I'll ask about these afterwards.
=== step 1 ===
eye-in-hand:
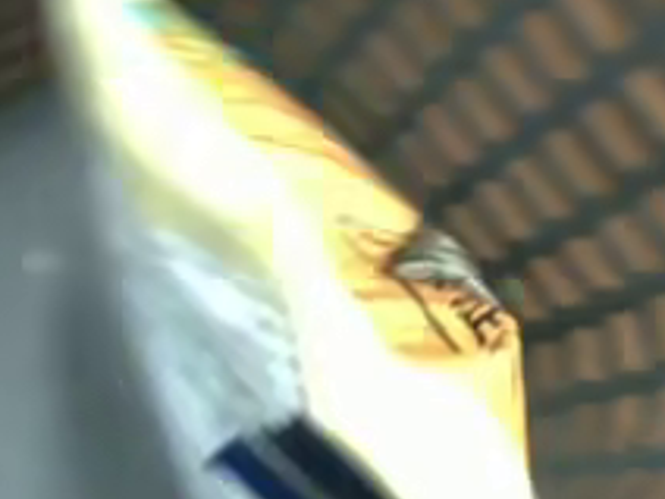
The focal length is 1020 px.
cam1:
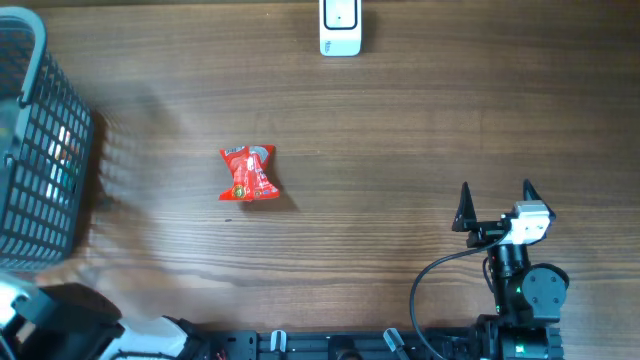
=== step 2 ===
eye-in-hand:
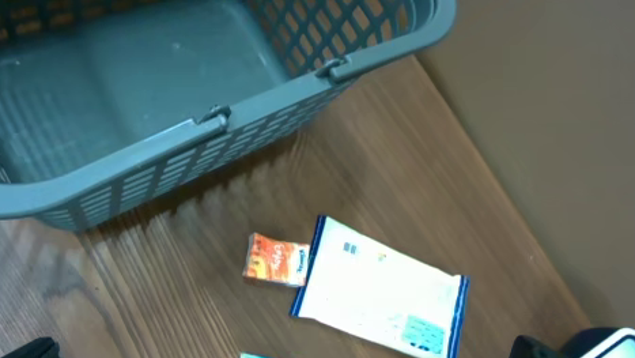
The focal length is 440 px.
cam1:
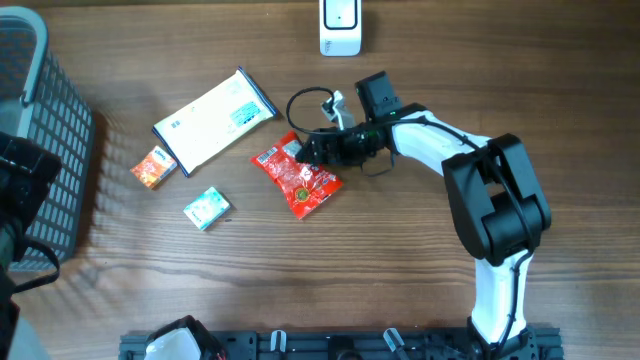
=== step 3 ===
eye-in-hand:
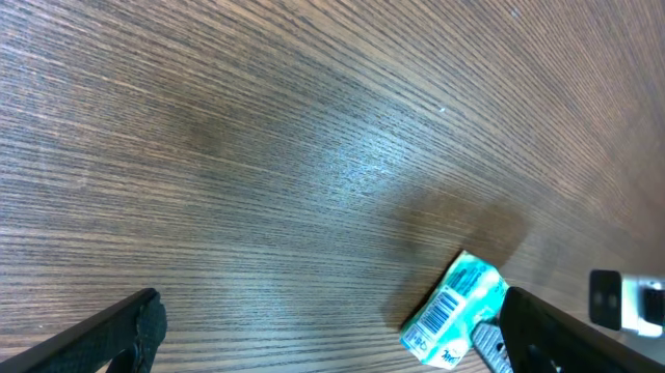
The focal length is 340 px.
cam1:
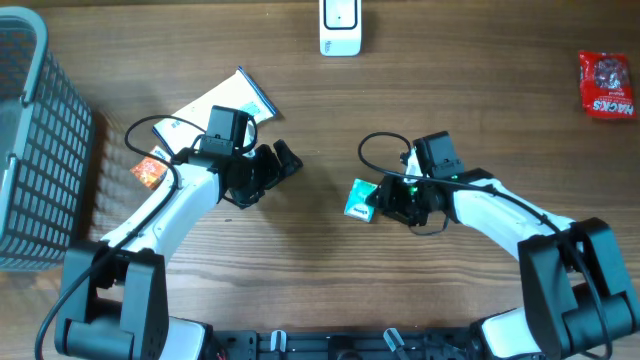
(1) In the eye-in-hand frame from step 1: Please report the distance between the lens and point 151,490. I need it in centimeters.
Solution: 39.7
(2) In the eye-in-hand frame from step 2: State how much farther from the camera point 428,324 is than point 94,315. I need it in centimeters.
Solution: 12.1
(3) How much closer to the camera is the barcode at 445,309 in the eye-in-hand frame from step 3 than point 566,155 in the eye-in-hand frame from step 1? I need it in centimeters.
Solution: 12.7
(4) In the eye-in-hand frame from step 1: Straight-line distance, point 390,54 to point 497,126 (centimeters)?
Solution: 5.1
